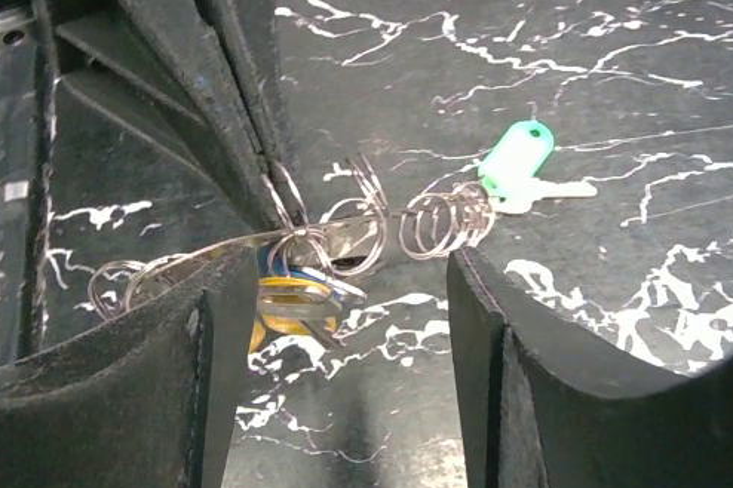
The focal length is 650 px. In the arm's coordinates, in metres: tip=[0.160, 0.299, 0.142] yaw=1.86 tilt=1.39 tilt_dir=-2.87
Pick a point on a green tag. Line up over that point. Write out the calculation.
Green tag: pixel (514, 160)
Going straight down, the gripper lands at: (345, 380)
Offset right in the picture ≈ 0.080 m
Offset up in the picture ≈ 0.101 m
Picture right, in the arm's axes = (cos(yaw), sin(yaw)) = (cos(1.86), sin(1.86)) = (-0.285, 0.958)
Picture up, in the arm's axes = (-sin(yaw), cos(yaw)) = (-0.958, -0.285)
Move = offset right × picture right + offset up × picture up = 0.080 × (-0.285, 0.958) + 0.101 × (-0.958, -0.285) = (-0.120, 0.048) m
Goal = tip + move = (0.160, 0.299) + (-0.120, 0.048) = (0.040, 0.347) m
Distance to move = √((-0.120)² + 0.048²) = 0.129 m
Lined up before the move (within 0.02 m)? 0.129 ≥ 0.02, so no
